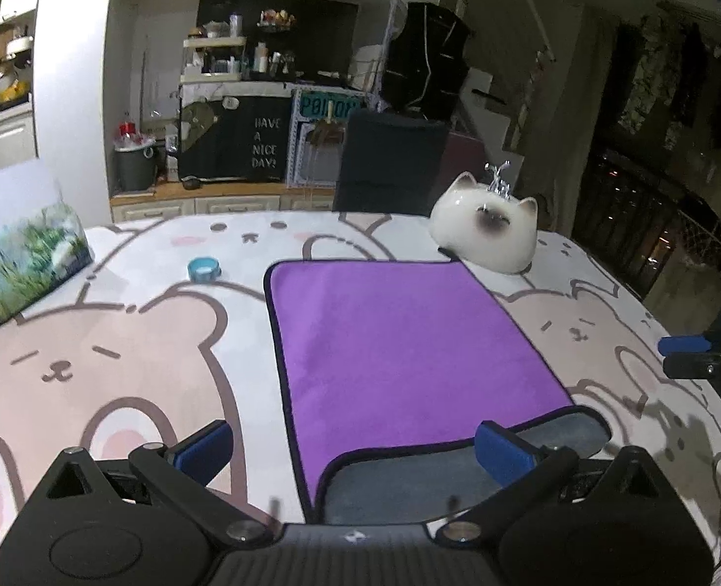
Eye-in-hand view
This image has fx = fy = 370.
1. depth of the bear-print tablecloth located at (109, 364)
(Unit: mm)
274 millimetres
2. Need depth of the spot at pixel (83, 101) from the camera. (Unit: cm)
128.8 centimetres
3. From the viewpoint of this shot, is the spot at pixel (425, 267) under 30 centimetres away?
no
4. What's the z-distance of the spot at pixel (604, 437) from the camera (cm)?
28.1 centimetres
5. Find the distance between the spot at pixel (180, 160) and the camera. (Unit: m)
1.805 metres
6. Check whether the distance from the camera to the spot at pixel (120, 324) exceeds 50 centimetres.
no
